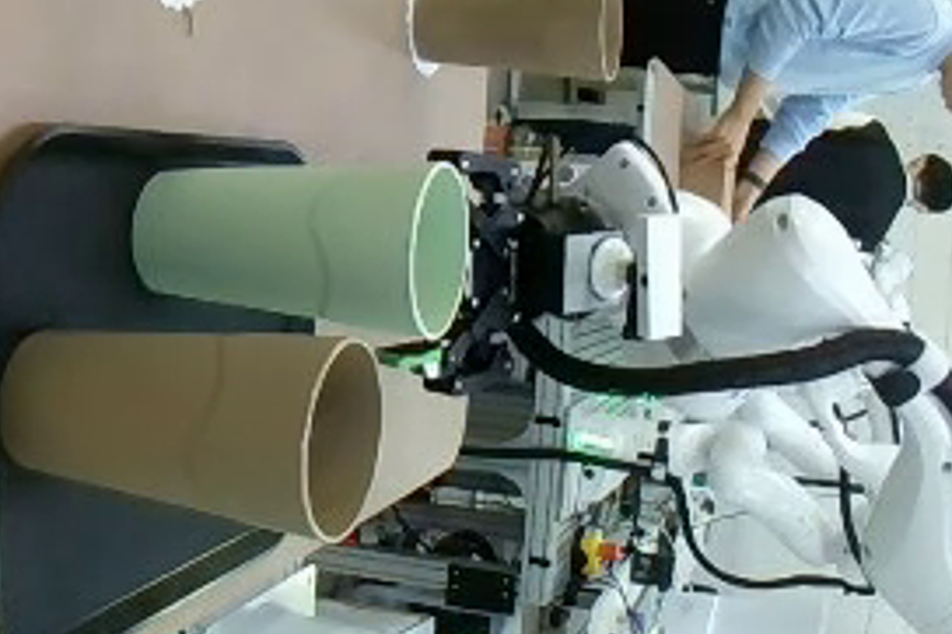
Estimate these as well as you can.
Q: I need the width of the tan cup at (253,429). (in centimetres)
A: Around 7.3 cm.
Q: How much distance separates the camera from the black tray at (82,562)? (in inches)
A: Around 25.2 in.
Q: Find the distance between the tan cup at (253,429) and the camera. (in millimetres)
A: Around 498 mm.
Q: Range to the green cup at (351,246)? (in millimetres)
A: Around 584 mm.
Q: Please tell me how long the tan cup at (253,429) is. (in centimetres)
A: Around 17.0 cm.
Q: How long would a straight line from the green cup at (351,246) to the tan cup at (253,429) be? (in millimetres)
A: Around 128 mm.
